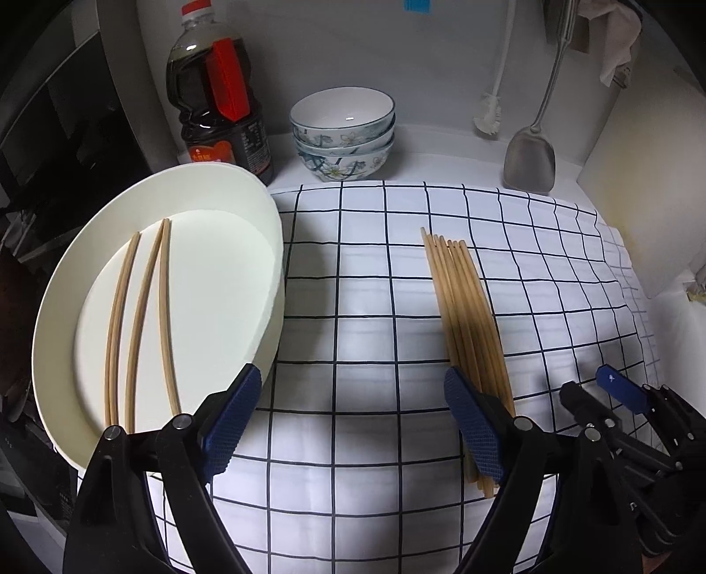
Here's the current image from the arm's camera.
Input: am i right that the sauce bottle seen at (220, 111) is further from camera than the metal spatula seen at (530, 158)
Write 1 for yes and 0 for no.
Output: 0
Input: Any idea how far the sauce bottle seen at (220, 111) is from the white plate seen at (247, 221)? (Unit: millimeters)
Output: 133 mm.
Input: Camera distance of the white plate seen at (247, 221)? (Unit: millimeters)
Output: 242 mm.
